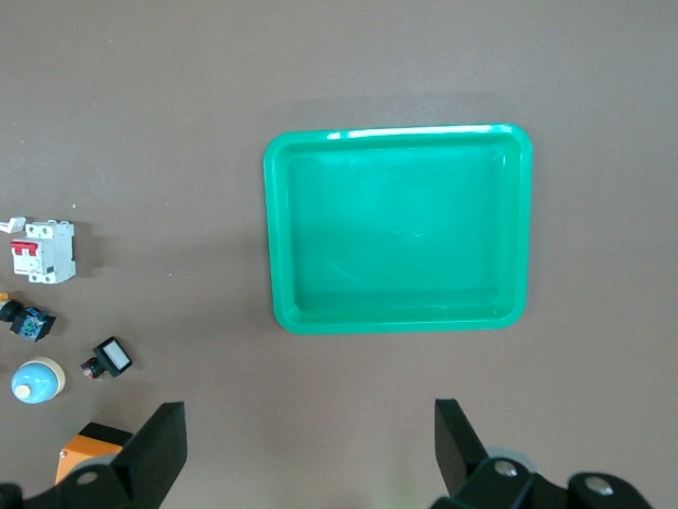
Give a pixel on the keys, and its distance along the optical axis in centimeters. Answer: not visible
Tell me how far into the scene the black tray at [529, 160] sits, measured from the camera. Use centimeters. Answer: can't see any black tray
Work out how far the point at [500, 247] is from the camera's viewpoint. Use centimeters. Answer: 56.3 cm
How far back from the lens is the green tray at [401, 232]? Use centimeters. Answer: 56.6 cm
